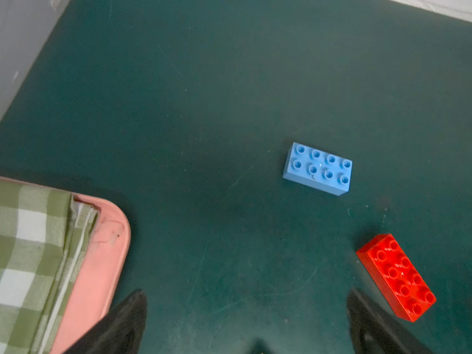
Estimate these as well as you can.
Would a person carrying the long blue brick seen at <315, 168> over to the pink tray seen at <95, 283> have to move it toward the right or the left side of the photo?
left
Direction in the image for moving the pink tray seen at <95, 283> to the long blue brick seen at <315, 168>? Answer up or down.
up
